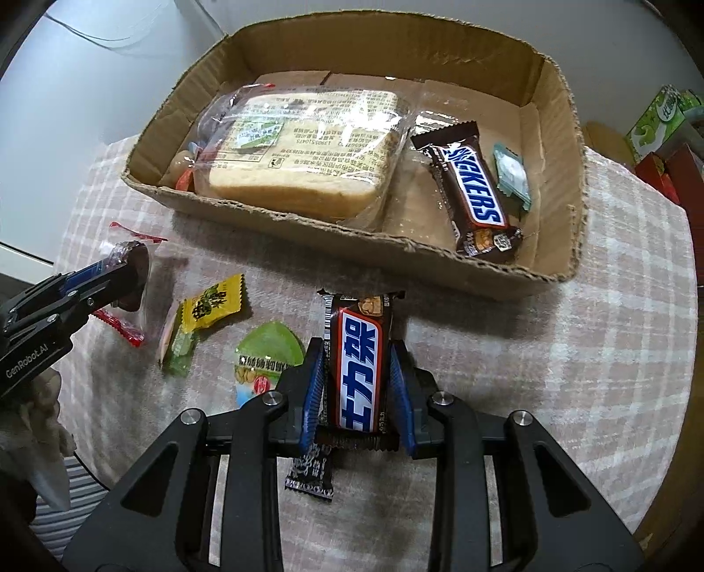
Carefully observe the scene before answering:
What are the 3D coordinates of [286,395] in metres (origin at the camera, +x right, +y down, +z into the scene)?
(-0.021, 0.037, 0.078)

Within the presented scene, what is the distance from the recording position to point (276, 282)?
0.506 ft

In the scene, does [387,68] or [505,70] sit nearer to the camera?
[505,70]

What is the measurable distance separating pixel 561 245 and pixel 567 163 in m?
0.046

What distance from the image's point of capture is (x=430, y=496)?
0.363 feet

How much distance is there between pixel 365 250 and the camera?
103 mm

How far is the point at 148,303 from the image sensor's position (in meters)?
0.168

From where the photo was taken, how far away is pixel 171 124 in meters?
0.147

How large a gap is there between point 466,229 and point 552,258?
4.7cm

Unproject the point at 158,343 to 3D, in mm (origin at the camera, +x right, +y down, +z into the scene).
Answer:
(-145, 49, 159)

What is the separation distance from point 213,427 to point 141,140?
189mm

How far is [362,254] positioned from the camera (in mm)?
119

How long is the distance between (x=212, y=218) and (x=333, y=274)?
86 mm

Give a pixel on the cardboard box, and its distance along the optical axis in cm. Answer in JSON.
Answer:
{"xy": [307, 224], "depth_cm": 8.9}

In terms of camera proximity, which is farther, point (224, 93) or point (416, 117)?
point (224, 93)

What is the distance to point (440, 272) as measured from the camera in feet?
0.332

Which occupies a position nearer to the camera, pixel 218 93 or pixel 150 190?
pixel 150 190

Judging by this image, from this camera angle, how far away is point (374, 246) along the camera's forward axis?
0.092 meters
